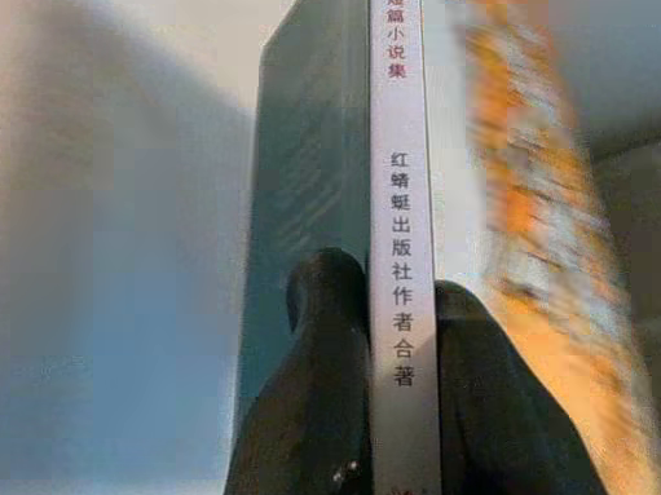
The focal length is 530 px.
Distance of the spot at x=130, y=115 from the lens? About 257 mm.
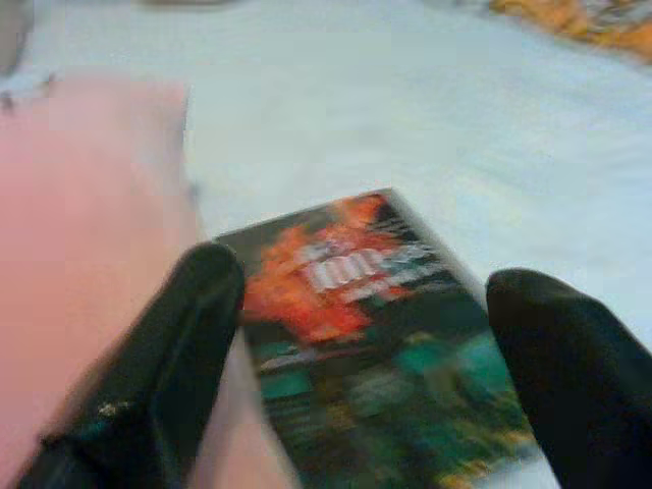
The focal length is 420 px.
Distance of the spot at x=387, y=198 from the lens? About 327 mm.
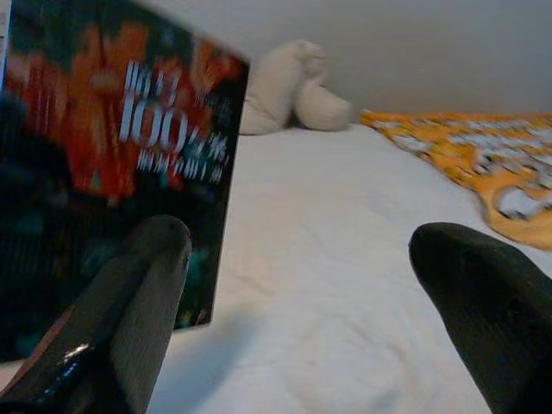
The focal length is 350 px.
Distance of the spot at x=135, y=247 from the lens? About 78 mm.
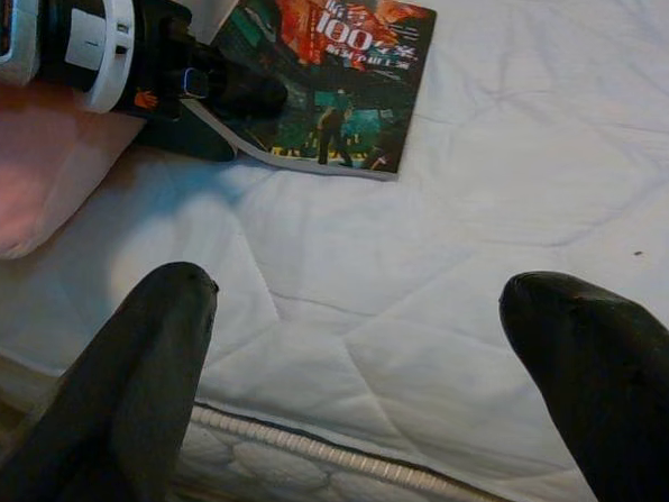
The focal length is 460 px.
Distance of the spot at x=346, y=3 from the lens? About 363 mm.
